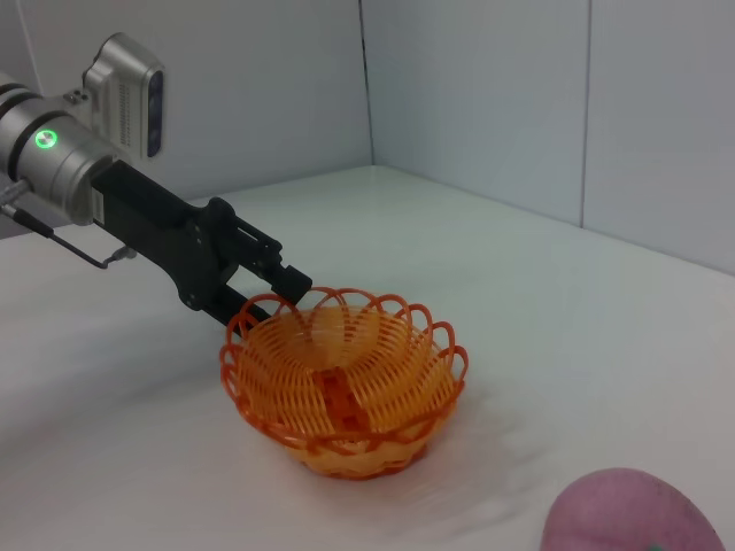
Q1. Report the depth value at the spot at x=256, y=173.
Options: 0.91 m | 1.52 m
A1. 0.91 m

Q2. What's the depth of the spot at x=647, y=199 in this frame?
Options: 0.58 m | 0.27 m
A2. 0.58 m

Q3. I want the one farther from the camera, the spot at x=664, y=515 or the spot at x=226, y=64.
Options: the spot at x=226, y=64 | the spot at x=664, y=515
A3. the spot at x=226, y=64

Q4. Does the spot at x=374, y=307 fall at a range of less than 0.9 m from the camera?
Options: Yes | No
A4. Yes

Q5. what is distance of the spot at x=338, y=330 to the camera
Options: 0.45 m | 0.31 m | 0.21 m
A5. 0.45 m

Q6. What's the depth to the spot at x=603, y=396?
Options: 0.63 m | 0.39 m | 1.01 m | 0.24 m
A6. 0.39 m

